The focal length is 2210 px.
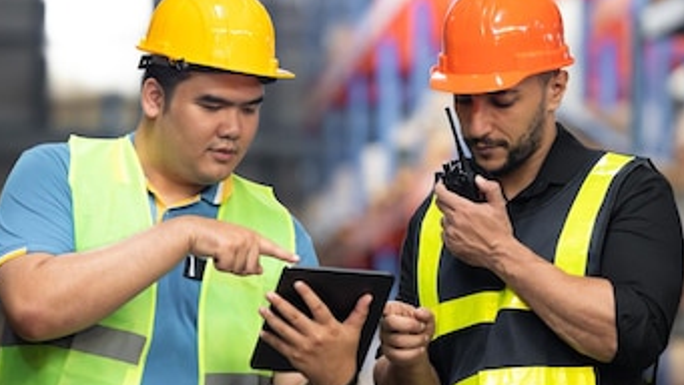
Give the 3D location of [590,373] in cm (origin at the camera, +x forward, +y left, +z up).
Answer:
(409, -46, -34)

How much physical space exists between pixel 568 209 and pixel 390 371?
0.48m

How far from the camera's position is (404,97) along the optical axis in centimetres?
2400

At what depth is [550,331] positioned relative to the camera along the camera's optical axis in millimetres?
4119

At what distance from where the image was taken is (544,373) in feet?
13.5

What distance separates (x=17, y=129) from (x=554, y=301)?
22.9m

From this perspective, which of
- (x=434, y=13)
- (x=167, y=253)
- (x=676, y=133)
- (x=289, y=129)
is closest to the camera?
(x=167, y=253)

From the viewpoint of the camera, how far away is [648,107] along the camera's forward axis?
17403 mm

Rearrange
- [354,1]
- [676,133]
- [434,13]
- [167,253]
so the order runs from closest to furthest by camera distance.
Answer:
[167,253], [676,133], [434,13], [354,1]

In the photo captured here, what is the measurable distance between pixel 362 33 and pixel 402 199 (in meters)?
3.79

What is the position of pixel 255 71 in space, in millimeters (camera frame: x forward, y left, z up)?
(4149, 162, 228)

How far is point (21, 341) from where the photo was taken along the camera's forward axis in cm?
406

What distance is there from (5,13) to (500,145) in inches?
952

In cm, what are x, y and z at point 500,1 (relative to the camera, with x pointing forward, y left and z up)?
(444, -32, 39)

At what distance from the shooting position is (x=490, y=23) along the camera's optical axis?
4.39 m

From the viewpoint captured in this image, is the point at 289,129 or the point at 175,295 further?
the point at 289,129

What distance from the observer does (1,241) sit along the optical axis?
4045 millimetres

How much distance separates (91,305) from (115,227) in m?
0.25

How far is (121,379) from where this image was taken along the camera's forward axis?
403cm

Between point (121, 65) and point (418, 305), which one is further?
point (121, 65)

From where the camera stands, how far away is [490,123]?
4222 millimetres

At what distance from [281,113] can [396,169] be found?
9.86 m

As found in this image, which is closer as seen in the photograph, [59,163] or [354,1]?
[59,163]
